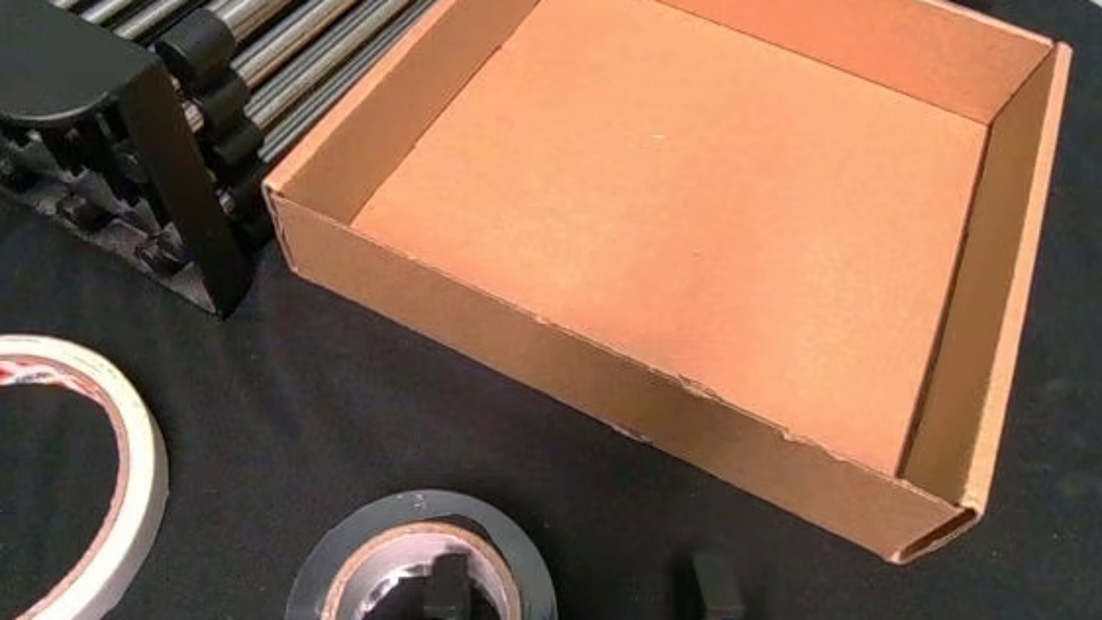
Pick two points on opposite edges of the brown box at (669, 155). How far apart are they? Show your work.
Real size ≈ 20.1 cm
Endpoints: (411, 32), (1020, 323)
Size in pixels = sqrt((1020 - 411)^2 + (323 - 32)^2) = 675 px
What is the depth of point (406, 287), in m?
0.217
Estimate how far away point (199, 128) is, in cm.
19.5
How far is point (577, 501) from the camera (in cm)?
21.1
